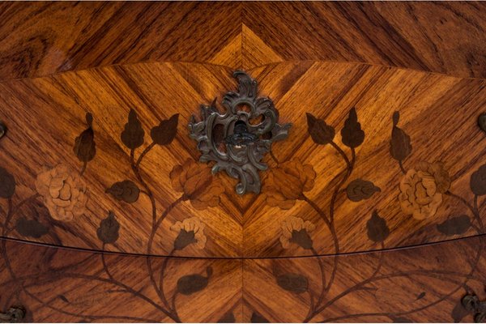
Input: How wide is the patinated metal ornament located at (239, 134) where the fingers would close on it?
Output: 8.1 cm
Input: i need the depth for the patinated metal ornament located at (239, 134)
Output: 65.1 cm
